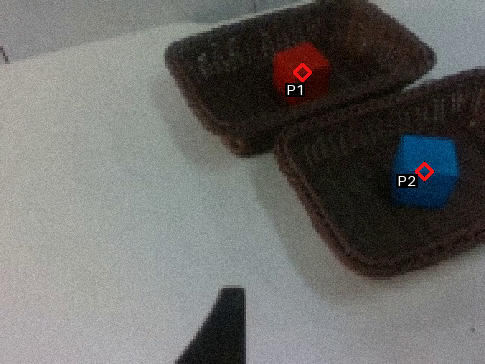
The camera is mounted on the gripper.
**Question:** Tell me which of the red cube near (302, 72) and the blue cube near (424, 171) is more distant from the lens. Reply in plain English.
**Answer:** The red cube is the farther one.

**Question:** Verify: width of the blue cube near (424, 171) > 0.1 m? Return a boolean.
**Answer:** false

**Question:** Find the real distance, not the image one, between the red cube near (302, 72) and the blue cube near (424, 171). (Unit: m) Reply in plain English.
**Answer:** It's about 0.185 m.

